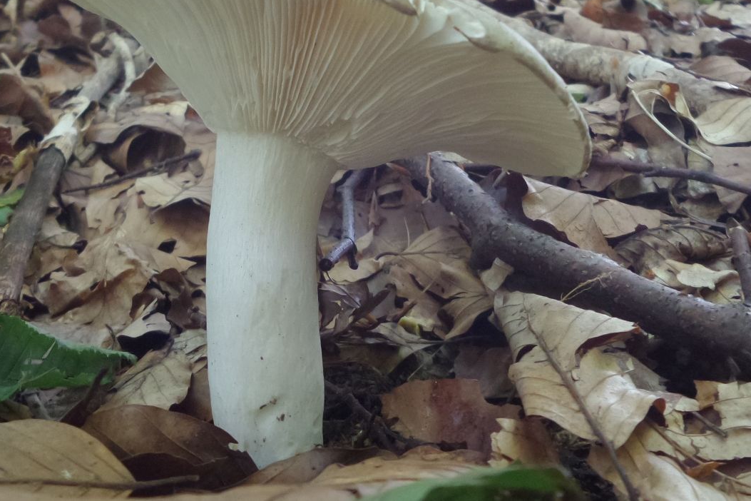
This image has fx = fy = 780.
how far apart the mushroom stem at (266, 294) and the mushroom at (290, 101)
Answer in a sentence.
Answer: The direct distance between the mushroom stem at (266, 294) and the mushroom at (290, 101) works out to 2.0 inches.
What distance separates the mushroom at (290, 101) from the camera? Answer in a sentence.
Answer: From where the picture was taken, the mushroom at (290, 101) is about 8.0 inches away.
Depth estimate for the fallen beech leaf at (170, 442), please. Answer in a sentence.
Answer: By my estimate, the fallen beech leaf at (170, 442) is 7.7 inches from the camera.
